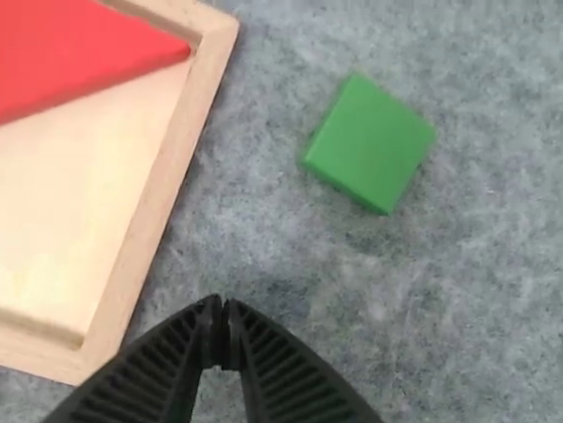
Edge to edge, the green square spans 36 mm.
